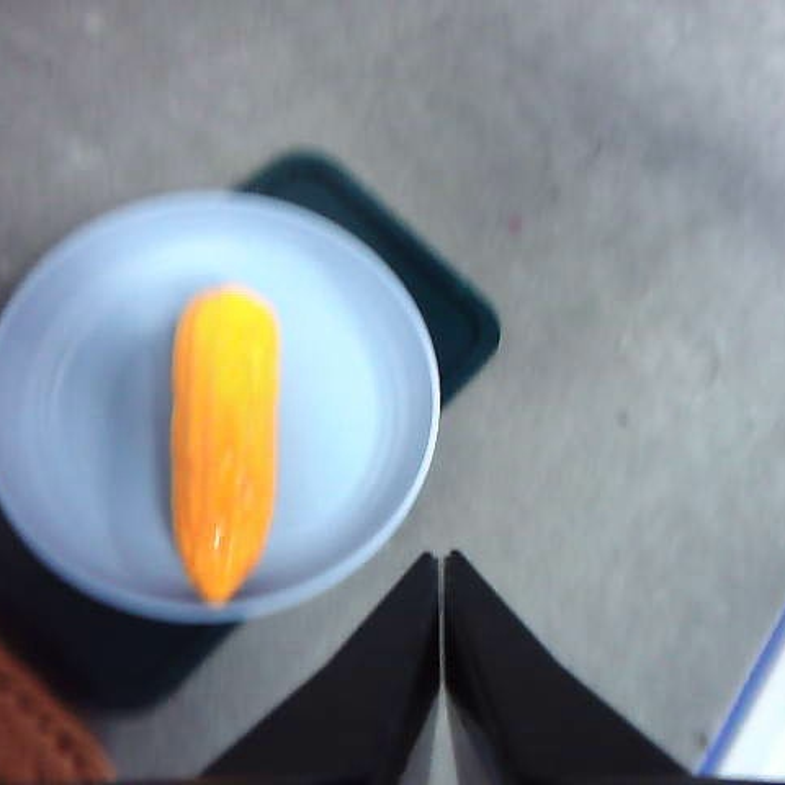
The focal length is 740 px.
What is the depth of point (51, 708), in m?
0.26
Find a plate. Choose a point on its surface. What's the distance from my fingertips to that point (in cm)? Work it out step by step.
Where the fingertips would meet: pixel (448, 571), depth ~ 12.3 cm
Plate: pixel (76, 391), depth ~ 34.7 cm
Ahead = object depth - fingertip depth = 34.7 - 12.3 = 22.4 cm
Right of the fingertips ~ -17.2 cm
Down from the fingertips ~ -3.0 cm
Total distance = sqrt(ahead**2 + right**2 + down**2) = sqrt(22.4**2 + (-17.2)**2 + (-3.0)**2) = 28.4 cm
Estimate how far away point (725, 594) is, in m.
0.40
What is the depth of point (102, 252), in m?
0.35
